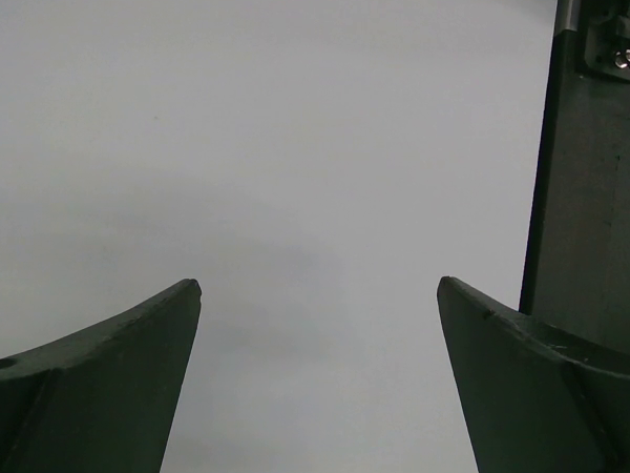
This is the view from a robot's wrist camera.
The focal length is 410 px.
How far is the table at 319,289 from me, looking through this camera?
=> 27.8 centimeters.
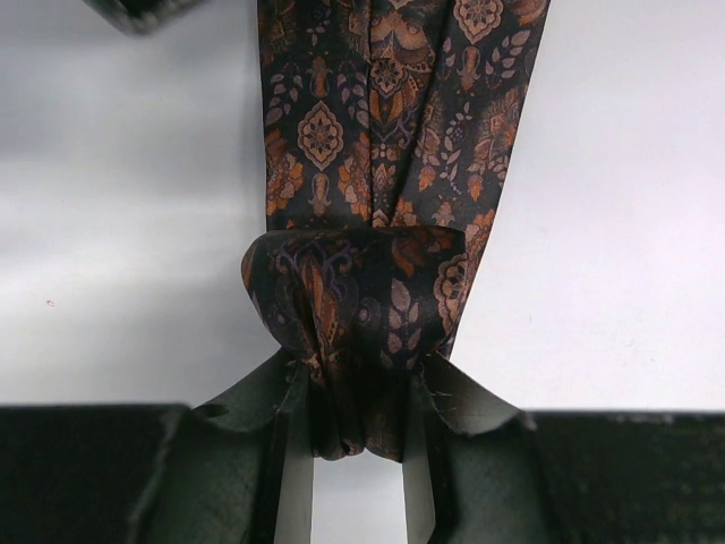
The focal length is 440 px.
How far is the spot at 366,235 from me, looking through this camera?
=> 11.3 centimeters.
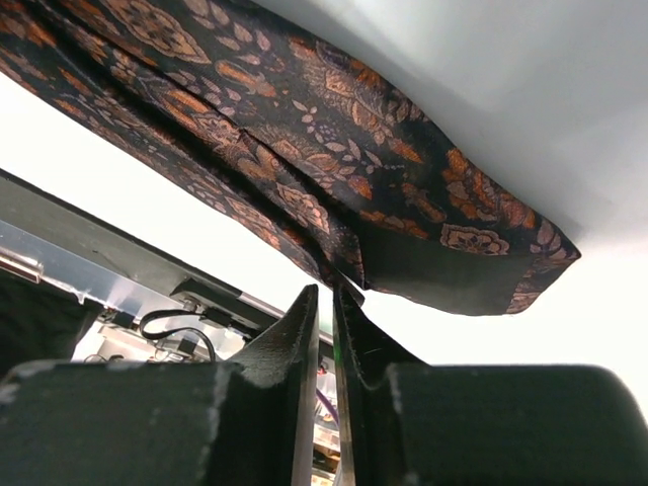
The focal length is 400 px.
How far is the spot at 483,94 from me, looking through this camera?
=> 8.1 centimeters.
